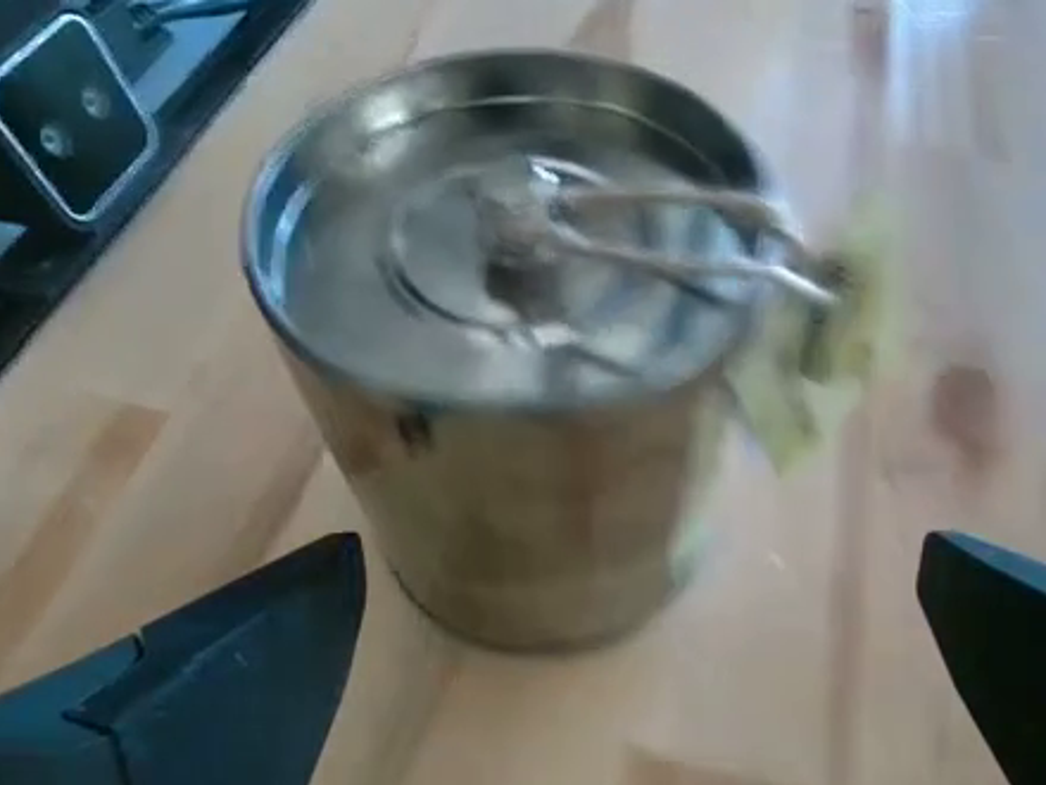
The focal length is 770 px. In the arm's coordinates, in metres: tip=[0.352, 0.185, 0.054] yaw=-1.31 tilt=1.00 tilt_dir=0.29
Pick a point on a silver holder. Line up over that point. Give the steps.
Silver holder: at (524, 358)
Spot straight below the gripper: (651, 695)
Gap right in the picture ≈ -0.017 m
Gap up in the picture ≈ 0.017 m
Picture right, in the arm's axes = (cos(yaw), sin(yaw)) = (cos(-1.31), sin(-1.31)) = (0.258, -0.966)
Picture up, in the arm's axes = (-sin(yaw), cos(yaw)) = (0.966, 0.258)
Move = gap right · picture right + gap up · picture up = -0.017 · (0.258, -0.966) + 0.017 · (0.966, 0.258) = (0.012, 0.021) m
Goal = tip + move = (0.352, 0.185) + (0.012, 0.021) = (0.364, 0.206) m
Length of the move = √(0.012² + 0.021²) = 0.024 m
Lined up to begin with (within 0.02 m)? 0.024 ≥ 0.02, so no
